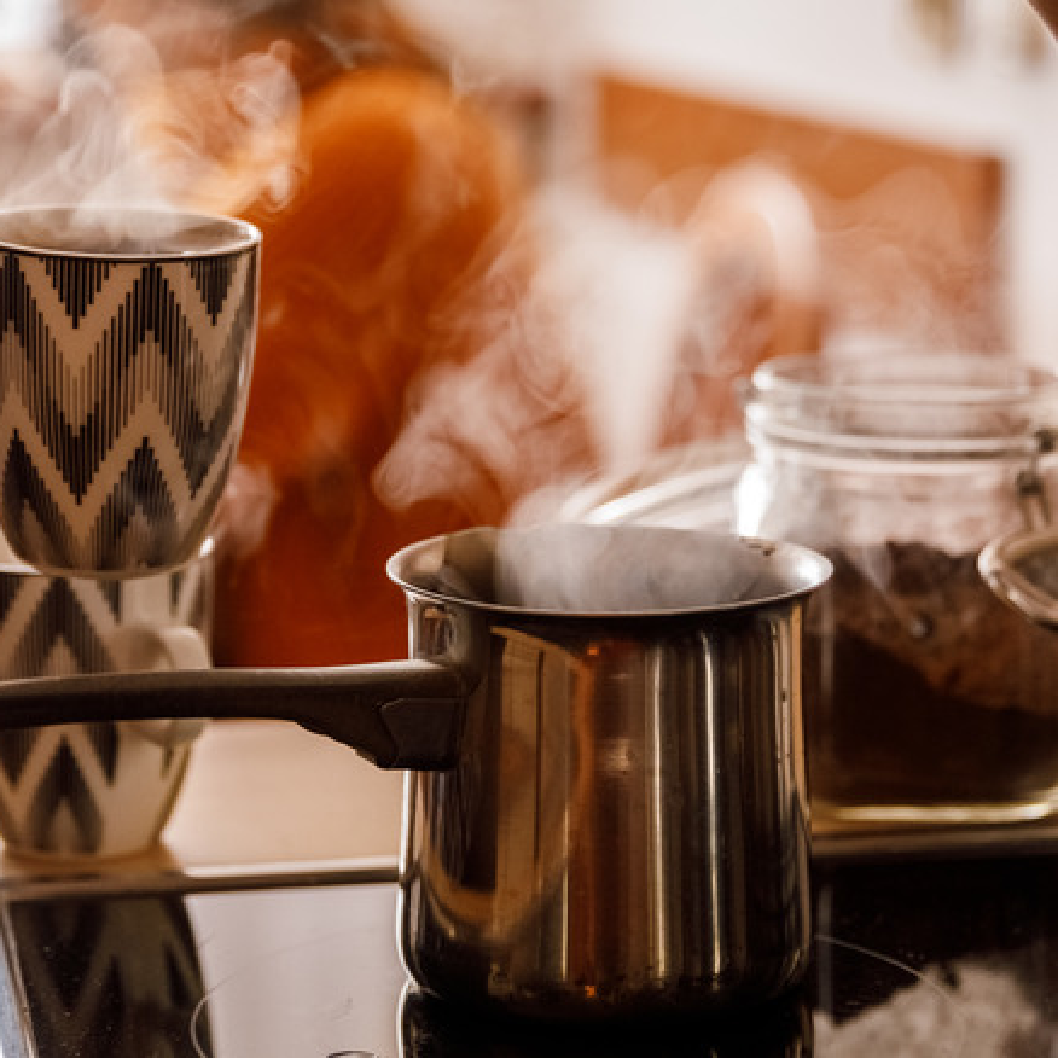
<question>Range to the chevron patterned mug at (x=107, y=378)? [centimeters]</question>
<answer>87.0 centimeters</answer>
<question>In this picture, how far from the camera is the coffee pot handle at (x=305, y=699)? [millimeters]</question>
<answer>822 millimeters</answer>
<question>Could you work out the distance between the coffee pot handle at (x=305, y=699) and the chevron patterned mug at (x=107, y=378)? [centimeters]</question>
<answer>10.9 centimeters</answer>
